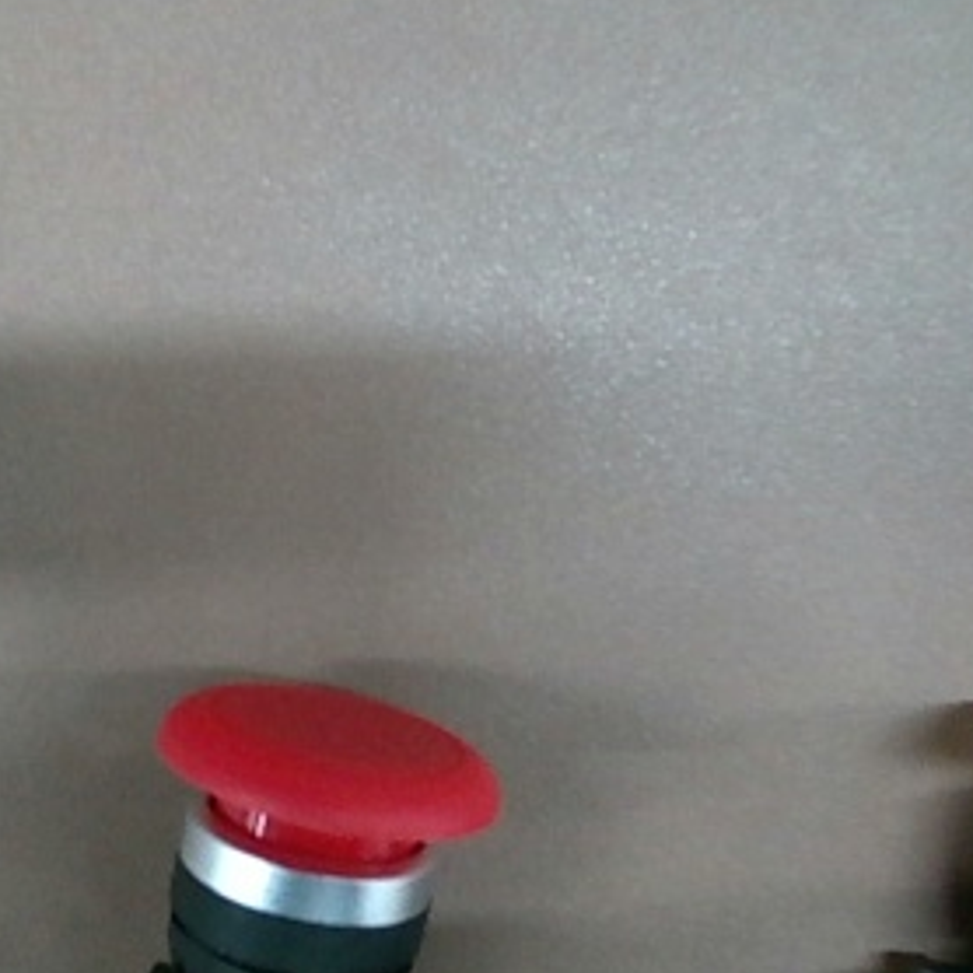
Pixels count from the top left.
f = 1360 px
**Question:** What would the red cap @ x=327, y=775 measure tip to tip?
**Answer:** ~3.8 cm

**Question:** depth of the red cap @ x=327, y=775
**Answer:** ~14.4 cm

